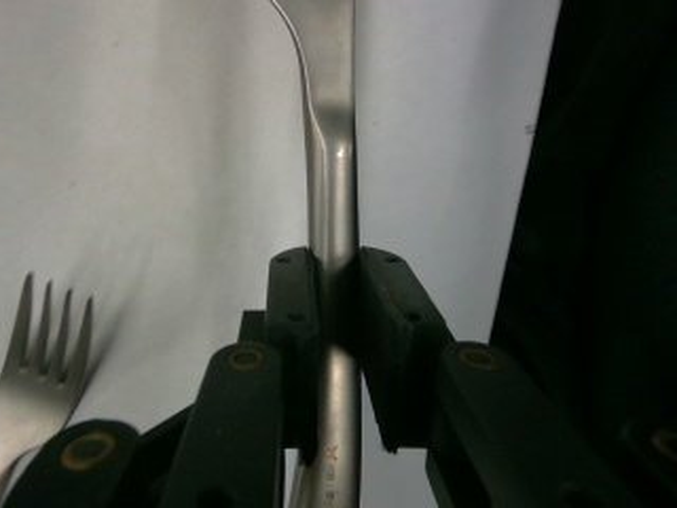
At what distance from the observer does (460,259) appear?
159mm

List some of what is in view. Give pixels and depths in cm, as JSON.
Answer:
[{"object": "fork", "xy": [43, 358], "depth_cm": 13.1}]

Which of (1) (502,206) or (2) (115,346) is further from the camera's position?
(1) (502,206)

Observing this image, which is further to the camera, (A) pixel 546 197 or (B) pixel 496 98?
(A) pixel 546 197

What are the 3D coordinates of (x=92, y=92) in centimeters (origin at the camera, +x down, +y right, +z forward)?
(-4.9, -7.5, 13.3)

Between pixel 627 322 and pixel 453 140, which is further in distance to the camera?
pixel 627 322

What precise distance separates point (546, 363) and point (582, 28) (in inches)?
5.76

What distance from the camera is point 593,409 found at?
0.210 meters

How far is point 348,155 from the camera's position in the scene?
8.6 cm

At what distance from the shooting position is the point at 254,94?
14.3cm

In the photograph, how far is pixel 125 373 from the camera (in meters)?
0.138

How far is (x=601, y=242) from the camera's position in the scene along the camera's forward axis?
214mm

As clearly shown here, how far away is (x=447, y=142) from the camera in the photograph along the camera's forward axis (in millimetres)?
157

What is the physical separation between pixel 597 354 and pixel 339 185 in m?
0.174

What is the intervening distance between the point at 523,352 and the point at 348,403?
0.150m

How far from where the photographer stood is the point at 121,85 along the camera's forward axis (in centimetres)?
13.5

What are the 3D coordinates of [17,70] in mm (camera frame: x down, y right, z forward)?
(-55, -96, 128)

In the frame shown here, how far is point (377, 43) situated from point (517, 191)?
0.068 metres
